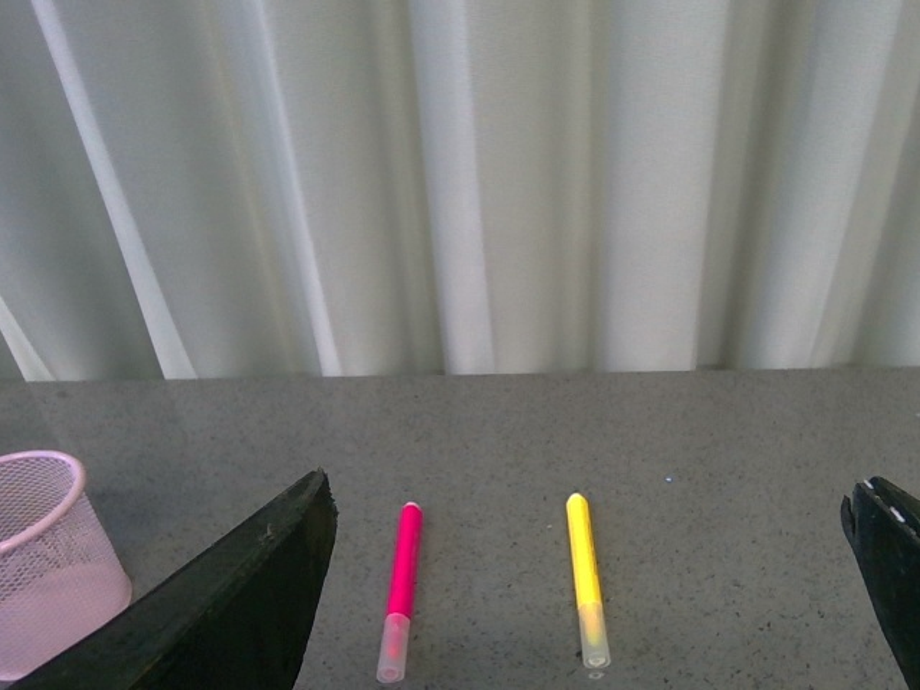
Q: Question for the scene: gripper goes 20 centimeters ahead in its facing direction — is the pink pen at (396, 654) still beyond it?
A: yes
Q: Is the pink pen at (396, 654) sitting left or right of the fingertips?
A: left
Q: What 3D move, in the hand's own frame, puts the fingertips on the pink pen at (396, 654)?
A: left by 7.1 centimeters, then down by 27.3 centimeters, then forward by 23.8 centimeters
